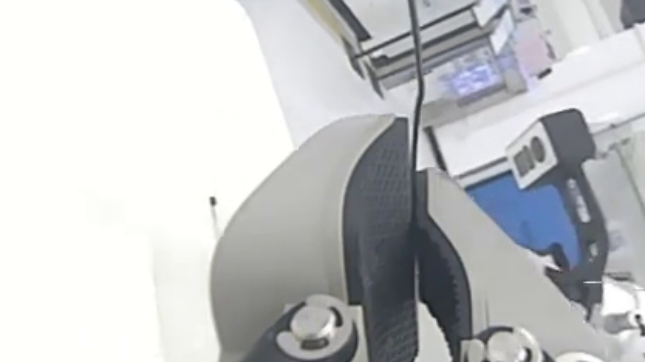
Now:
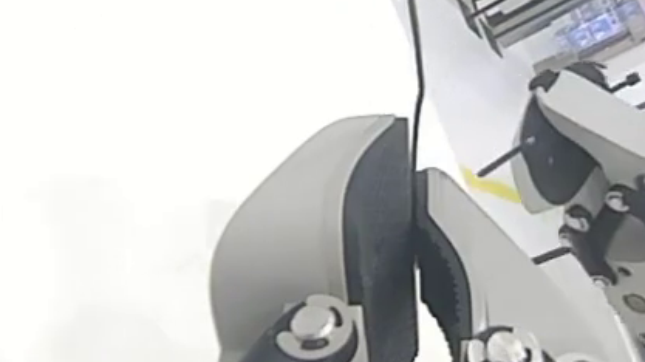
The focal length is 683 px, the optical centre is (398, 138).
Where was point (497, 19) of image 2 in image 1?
[381, 61]
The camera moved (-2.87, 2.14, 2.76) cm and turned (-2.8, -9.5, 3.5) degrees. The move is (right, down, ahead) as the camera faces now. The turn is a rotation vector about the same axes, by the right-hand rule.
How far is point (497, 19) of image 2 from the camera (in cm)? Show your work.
Same point in image 1: (381, 61)
Lens distortion: small
With the camera's turn undone = (381, 61) rotated by (2.8, 9.5, -3.5) degrees = (489, 24)
Shift in x = 489 − 497 = -8 px, too small to triangulate
Estimated depth ≈ 327.9 cm
